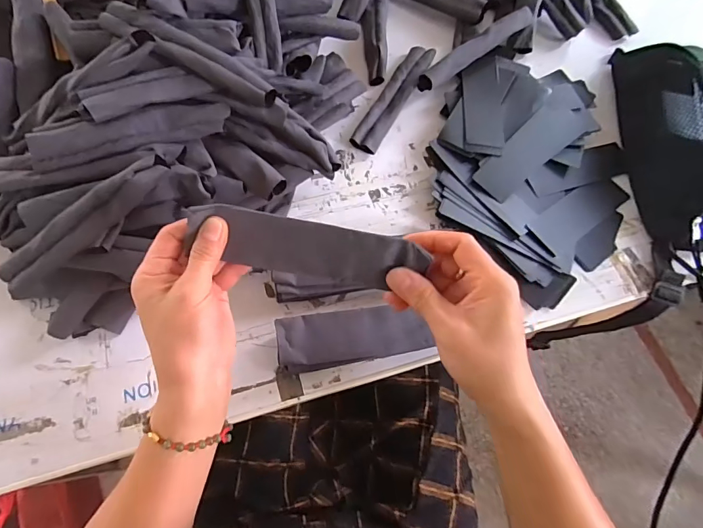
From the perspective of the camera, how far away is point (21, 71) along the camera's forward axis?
0.41 meters

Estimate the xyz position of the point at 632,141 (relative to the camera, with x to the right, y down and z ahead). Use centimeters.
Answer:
(35.0, -15.6, 55.7)

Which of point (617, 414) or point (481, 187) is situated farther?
point (617, 414)

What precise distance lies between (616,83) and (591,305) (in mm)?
328

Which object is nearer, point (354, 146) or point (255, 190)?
point (255, 190)

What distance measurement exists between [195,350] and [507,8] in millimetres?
641

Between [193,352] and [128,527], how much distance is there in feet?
0.42

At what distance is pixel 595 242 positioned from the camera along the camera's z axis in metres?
0.49

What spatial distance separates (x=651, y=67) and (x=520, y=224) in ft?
1.01

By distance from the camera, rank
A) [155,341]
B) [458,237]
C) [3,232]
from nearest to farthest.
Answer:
[155,341]
[458,237]
[3,232]

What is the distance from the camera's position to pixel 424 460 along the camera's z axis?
19.71 inches

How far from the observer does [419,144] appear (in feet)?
1.73

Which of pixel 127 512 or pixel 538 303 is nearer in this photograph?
pixel 127 512

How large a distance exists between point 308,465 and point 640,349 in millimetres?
1191

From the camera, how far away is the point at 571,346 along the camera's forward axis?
4.217 ft

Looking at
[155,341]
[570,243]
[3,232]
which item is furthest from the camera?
[570,243]

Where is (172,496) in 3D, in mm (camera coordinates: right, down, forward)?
(-127, 163, 292)

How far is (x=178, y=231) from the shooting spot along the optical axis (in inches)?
11.92

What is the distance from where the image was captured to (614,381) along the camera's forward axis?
1.28 meters

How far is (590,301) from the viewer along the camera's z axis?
0.47 metres

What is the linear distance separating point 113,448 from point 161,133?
0.947 feet

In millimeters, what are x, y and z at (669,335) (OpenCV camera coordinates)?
(907, 202, 1321)

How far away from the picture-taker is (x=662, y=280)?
48.7cm
